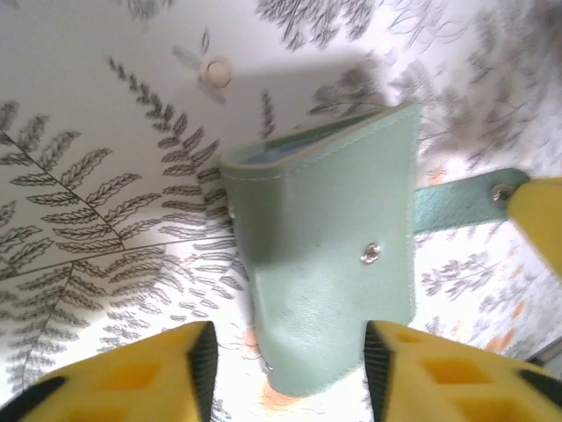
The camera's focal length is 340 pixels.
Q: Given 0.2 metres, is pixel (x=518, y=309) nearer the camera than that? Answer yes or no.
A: no
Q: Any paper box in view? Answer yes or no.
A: no
